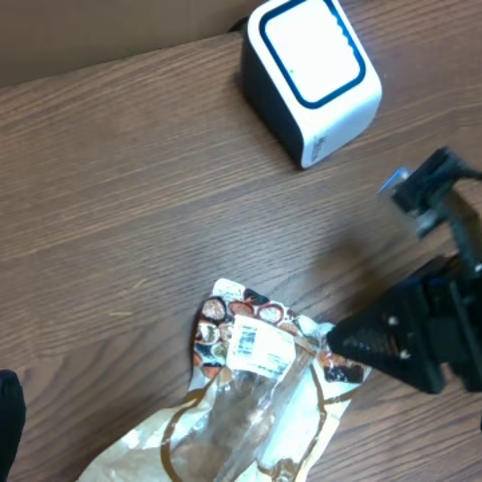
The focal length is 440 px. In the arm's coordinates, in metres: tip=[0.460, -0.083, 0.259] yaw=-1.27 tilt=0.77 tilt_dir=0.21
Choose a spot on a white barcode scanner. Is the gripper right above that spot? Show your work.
White barcode scanner: at (312, 85)
Going straight down, the gripper lands at: (212, 385)
Gap right in the image ≈ 0.069 m
Gap up in the image ≈ 0.233 m
Image right, in the arm's axes = (cos(yaw), sin(yaw)) = (cos(-1.27), sin(-1.27)) = (0.296, -0.955)
Image up, in the arm's axes = (-sin(yaw), cos(yaw)) = (0.955, 0.296)
Move = gap right · image right + gap up · image up = 0.069 · (0.296, -0.955) + 0.233 · (0.955, 0.296) = (0.243, 0.003) m
New position = tip + move = (0.460, -0.083) + (0.243, 0.003) = (0.703, -0.080) m
Length of the move = √(0.243² + 0.003²) = 0.243 m
Lined up (within 0.02 m)? 0.243 ≥ 0.02, so no
